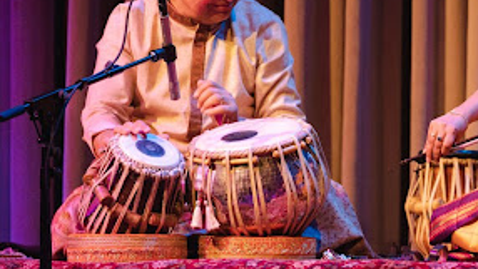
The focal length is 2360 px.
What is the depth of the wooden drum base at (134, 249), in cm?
618.7
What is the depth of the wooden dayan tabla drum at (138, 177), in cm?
635.5
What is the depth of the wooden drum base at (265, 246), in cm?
623.8
